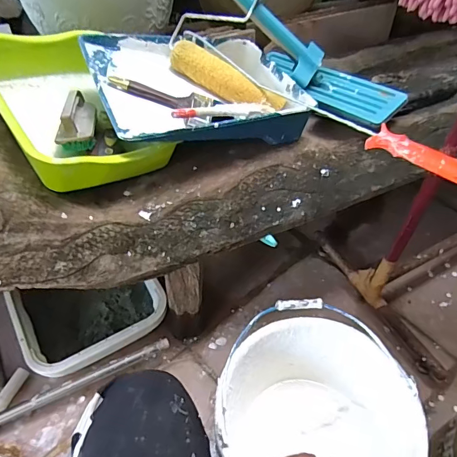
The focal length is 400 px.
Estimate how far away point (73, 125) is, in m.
0.633
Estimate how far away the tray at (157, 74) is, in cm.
73.2
